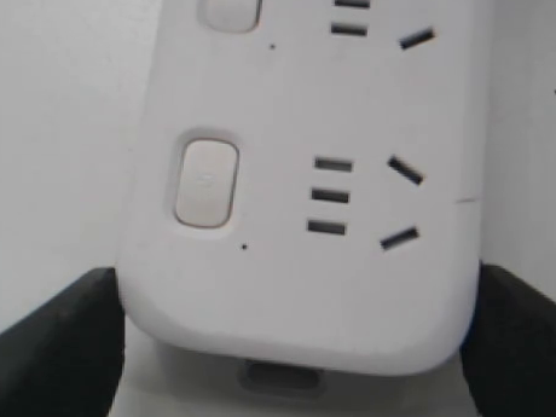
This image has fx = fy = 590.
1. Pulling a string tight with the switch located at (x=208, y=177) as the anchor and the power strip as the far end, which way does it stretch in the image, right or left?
right
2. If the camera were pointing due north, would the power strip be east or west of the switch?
east
